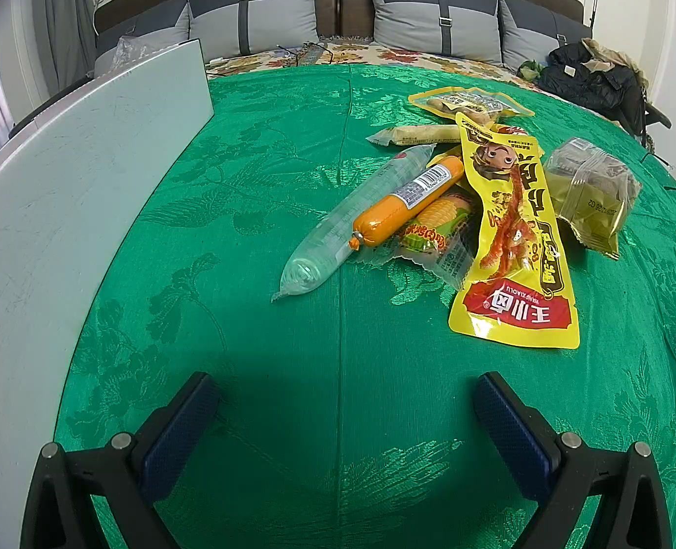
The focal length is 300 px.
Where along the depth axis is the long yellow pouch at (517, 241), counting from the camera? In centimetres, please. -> I'd estimate 13.2cm.
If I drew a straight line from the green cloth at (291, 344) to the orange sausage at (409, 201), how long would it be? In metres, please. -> I'd say 0.084m.
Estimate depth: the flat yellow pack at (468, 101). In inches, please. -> Roughly 10.1in from the viewpoint.
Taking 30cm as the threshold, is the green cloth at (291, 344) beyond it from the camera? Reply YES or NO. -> NO
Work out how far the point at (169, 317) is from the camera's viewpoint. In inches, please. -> The point at (169, 317) sits about 5.2in away.
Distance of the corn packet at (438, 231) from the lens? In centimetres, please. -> Close to 13.4cm.
